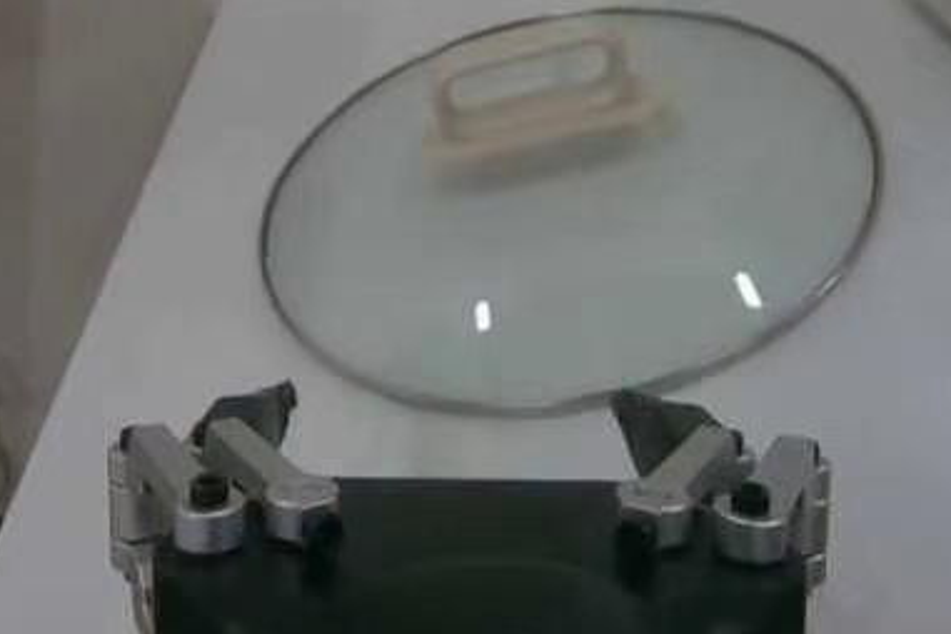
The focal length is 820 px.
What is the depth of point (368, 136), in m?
0.447
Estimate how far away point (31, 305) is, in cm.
93.5
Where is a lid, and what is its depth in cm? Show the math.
Position in the image: (575, 208)
Edge pixels: (265, 282), (871, 133)
Span in pixels = √((871 − 265)² + (282 − 133)²) = 624 px
Actual span ≈ 27.2 cm
Distance from the camera = focal length × actual span / span in pixels = 820 × 27.2 / 624 = 35.7 cm
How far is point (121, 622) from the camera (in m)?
0.266
